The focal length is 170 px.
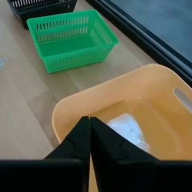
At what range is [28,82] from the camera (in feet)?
1.026

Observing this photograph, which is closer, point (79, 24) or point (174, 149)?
point (174, 149)

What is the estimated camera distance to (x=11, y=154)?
0.241m

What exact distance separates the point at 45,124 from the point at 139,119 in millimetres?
162

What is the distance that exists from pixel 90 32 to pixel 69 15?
0.215 feet

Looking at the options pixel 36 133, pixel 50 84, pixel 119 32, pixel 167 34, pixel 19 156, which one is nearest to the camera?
pixel 19 156

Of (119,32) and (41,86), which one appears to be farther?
(119,32)

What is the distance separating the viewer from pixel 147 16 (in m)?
2.121

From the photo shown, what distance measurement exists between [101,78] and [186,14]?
7.958 feet

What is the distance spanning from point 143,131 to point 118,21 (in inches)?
11.37

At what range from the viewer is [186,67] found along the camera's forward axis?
397mm

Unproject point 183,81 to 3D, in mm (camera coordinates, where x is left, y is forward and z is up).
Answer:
(-129, 276, 21)

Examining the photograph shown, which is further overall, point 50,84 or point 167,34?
point 167,34

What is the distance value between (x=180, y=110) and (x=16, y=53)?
325 mm

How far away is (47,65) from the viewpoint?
0.302m

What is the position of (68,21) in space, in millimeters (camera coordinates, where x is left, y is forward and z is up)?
(61, 369, 162)

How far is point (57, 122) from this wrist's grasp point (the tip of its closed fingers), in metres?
0.121

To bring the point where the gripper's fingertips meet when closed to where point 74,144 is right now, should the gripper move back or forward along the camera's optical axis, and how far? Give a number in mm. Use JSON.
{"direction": "back", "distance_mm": 41}

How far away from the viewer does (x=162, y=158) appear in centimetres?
28.2

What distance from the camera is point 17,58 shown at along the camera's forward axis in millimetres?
339

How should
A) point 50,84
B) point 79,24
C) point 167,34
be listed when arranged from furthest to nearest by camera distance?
point 167,34 > point 79,24 > point 50,84

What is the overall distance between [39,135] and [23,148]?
0.031 meters

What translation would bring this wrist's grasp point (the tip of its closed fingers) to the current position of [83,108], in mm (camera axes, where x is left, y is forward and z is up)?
(16, 150, 0)

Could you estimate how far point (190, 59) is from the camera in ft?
5.979

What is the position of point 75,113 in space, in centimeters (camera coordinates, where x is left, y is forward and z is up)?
(3.1, 25.7, -2.6)

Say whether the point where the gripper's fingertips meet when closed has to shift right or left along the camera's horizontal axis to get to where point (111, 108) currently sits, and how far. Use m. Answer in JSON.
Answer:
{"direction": "right", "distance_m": 0.029}

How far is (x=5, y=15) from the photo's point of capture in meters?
0.405
